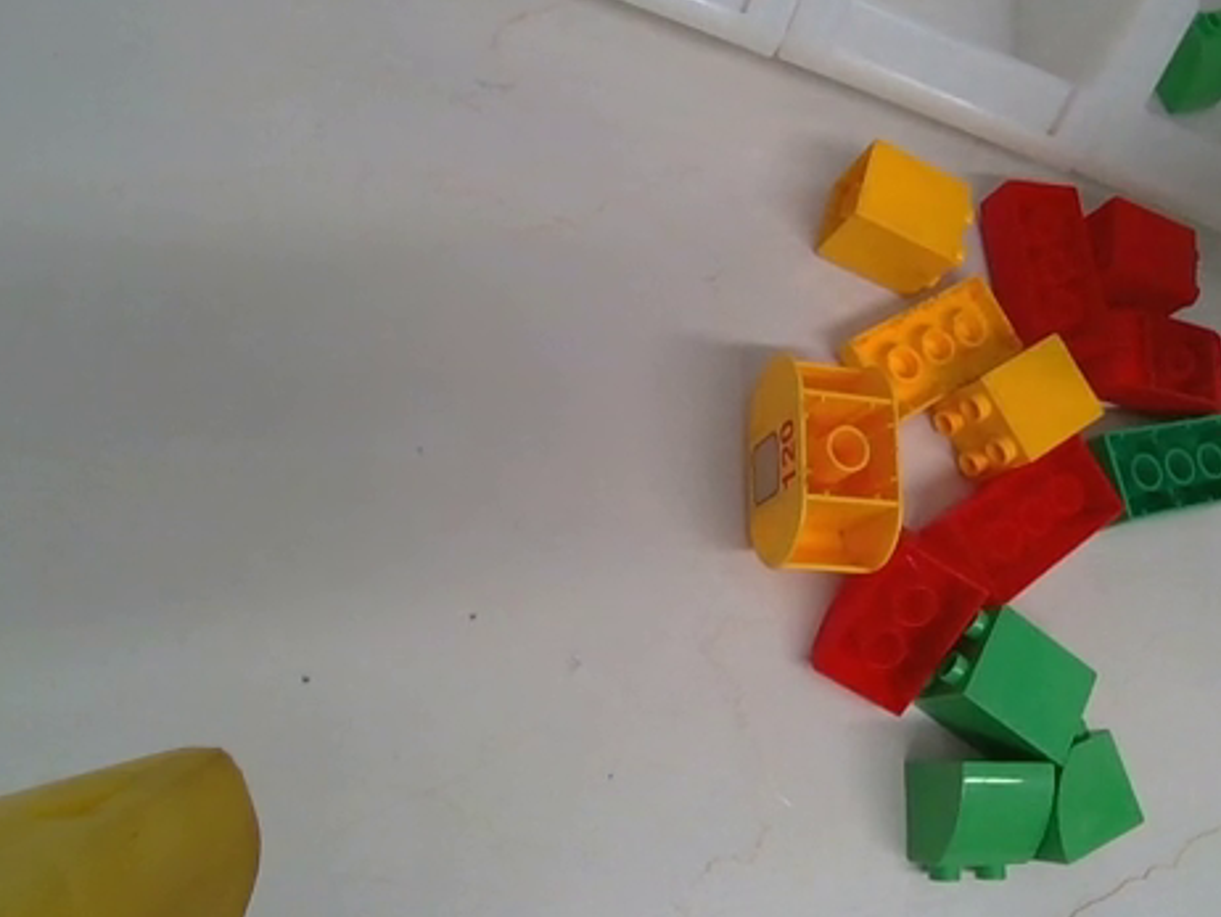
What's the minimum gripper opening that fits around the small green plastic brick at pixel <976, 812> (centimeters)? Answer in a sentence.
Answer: The width across the small green plastic brick at pixel <976, 812> works out to 4.0 cm.
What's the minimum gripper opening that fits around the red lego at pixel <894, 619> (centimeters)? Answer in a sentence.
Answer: The width across the red lego at pixel <894, 619> works out to 3.6 cm.
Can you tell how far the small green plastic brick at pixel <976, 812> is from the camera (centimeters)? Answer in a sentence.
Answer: The distance between the camera and the small green plastic brick at pixel <976, 812> comes out to 29.0 cm.
